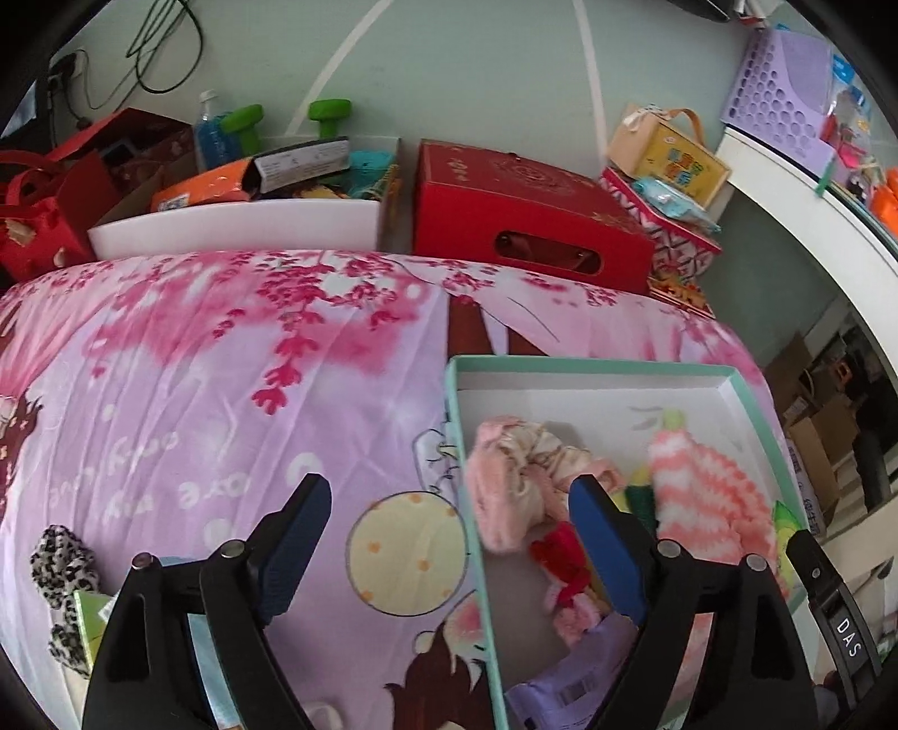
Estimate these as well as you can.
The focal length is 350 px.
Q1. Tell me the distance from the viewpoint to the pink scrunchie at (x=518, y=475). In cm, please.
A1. 14.5 centimetres

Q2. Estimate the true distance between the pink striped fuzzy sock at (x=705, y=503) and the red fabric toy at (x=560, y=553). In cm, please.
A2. 7.9 centimetres

